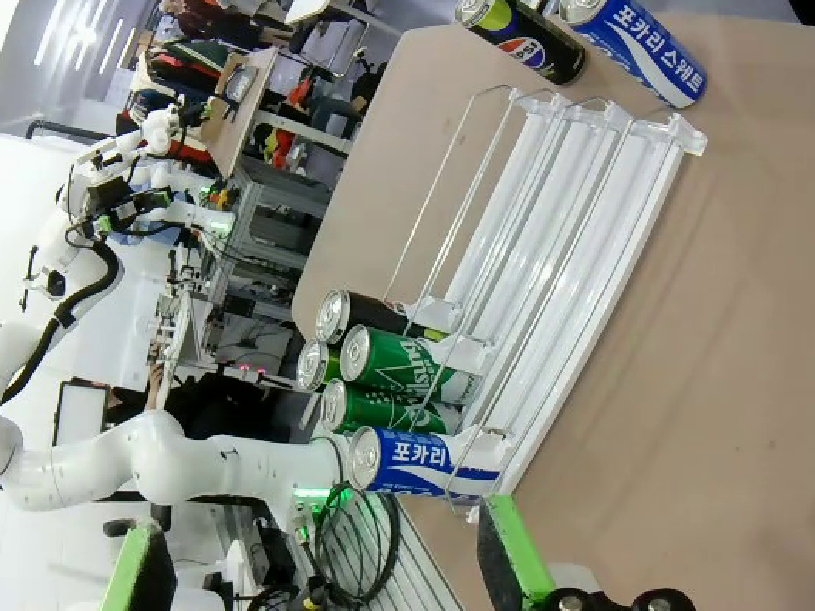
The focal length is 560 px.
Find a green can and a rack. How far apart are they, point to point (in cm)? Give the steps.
Green can: at (382, 361), depth ≈ 48.5 cm
Rack: at (581, 192), depth ≈ 46.9 cm
Offset across the image ≈ 23.9 cm
Depth offset = 48.5 − 46.9 = 1.6 cm
Distance = √(offset across the image² + depth offset²) = √(23.9² + 1.6²) = 24.0 cm
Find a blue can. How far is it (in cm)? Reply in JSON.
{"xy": [601, 14], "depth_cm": 30.9}
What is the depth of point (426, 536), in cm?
57.9
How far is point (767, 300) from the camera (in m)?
0.31
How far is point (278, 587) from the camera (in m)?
1.16
